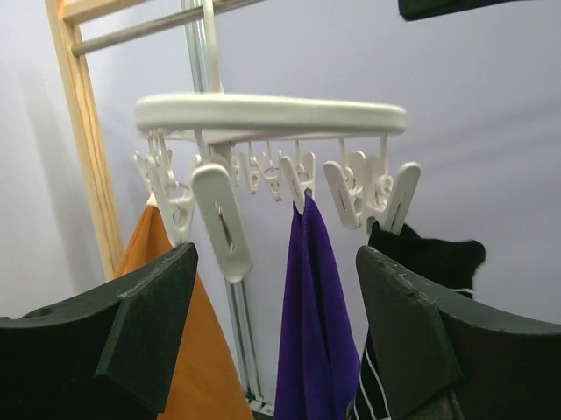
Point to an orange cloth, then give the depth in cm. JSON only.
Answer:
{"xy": [200, 367], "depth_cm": 28.7}

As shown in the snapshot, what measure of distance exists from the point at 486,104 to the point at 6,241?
1.869ft

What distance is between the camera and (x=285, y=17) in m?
0.53

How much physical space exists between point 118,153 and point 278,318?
38.7 cm

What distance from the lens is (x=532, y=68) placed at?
1.313 ft

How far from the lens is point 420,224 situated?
1.565ft

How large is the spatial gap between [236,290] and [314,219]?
41.7 cm

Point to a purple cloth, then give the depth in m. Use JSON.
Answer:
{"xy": [314, 332], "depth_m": 0.270}

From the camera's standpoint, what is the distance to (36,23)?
1.277 ft

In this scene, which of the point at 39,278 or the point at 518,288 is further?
the point at 518,288

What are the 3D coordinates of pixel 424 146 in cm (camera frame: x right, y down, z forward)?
(19.6, -9.2, 46.6)

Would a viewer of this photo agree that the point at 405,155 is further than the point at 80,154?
Yes

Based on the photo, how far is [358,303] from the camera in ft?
1.79

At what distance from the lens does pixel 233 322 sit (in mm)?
650

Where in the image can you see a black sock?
(427,258)

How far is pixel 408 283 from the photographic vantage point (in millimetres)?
101

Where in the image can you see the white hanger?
(263,112)

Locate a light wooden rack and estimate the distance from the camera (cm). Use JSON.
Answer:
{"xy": [83, 140], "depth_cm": 33.8}

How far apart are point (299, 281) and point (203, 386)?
124mm

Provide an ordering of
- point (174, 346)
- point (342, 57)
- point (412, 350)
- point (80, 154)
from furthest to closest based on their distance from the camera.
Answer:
point (342, 57) > point (80, 154) > point (174, 346) > point (412, 350)

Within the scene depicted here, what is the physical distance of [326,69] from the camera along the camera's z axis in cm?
51.6

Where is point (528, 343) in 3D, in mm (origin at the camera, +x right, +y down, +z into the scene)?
(37, 19, 50)
